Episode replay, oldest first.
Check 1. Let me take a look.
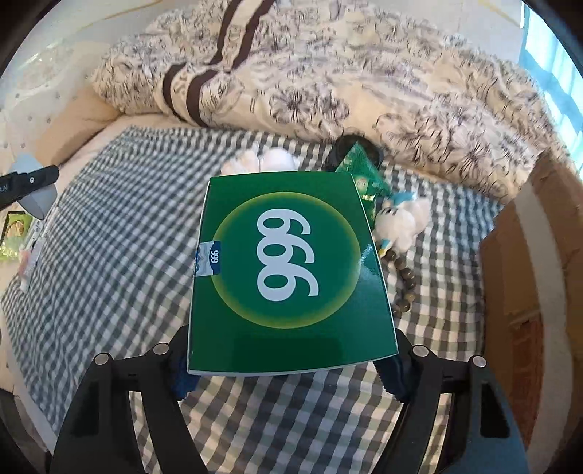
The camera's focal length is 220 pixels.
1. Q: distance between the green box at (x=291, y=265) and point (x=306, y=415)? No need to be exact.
roughly 13cm
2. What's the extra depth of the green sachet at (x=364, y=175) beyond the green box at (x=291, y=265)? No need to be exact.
The green sachet at (x=364, y=175) is 12cm farther back.
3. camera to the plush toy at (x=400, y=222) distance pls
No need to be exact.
Depth: 19cm.
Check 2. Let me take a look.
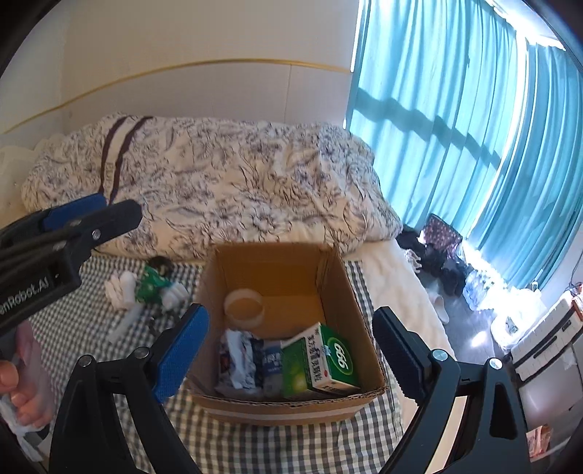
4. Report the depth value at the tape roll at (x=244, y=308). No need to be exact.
Its depth is about 45cm.
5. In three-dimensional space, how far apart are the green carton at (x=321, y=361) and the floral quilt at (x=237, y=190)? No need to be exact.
Close to 54cm.
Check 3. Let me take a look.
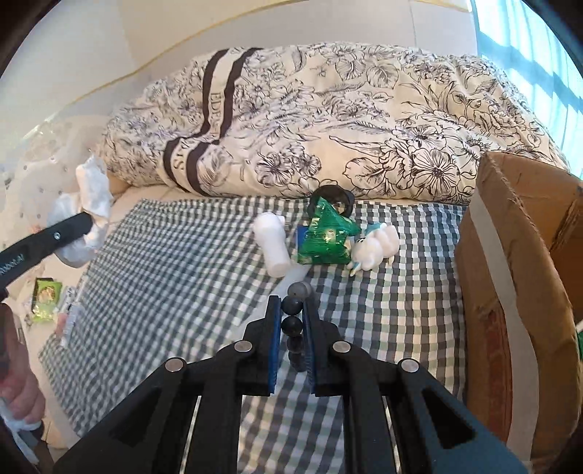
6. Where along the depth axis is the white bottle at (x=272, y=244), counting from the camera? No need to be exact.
I'd estimate 30cm.
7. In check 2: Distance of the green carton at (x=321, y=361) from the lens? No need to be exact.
Roughly 25cm.
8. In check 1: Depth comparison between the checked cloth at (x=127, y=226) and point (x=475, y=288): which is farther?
The checked cloth at (x=127, y=226) sits farther back.
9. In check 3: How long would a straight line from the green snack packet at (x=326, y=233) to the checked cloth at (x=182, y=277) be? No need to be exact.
Close to 23cm.
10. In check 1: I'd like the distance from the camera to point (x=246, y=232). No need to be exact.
About 9cm from the camera.
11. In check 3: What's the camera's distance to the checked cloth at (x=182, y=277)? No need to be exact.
I'd estimate 33cm.
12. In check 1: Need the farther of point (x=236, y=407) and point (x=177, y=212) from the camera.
Farther: point (x=177, y=212)
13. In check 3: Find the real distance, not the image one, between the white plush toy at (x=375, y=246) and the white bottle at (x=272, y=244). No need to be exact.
About 13cm.
